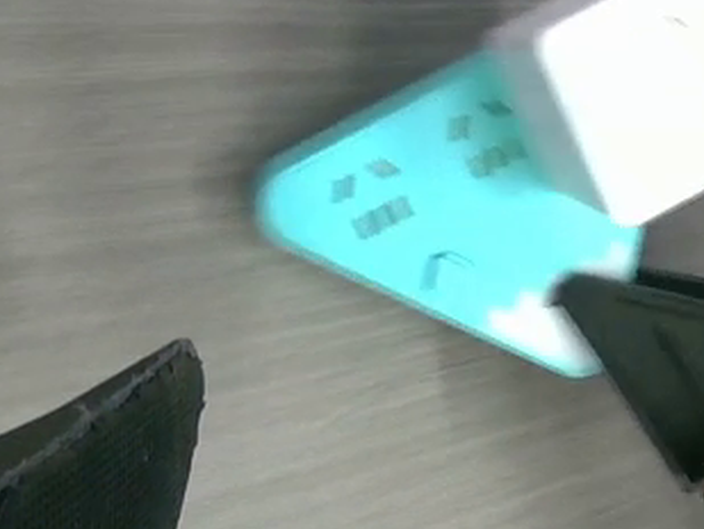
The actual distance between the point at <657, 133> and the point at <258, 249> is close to 0.142 m.
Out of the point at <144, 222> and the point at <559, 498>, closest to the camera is the point at <144, 222>.
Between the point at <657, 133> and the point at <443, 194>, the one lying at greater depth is the point at <443, 194>.
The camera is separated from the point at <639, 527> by 0.396 m.
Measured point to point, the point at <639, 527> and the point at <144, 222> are 0.258 m apart.
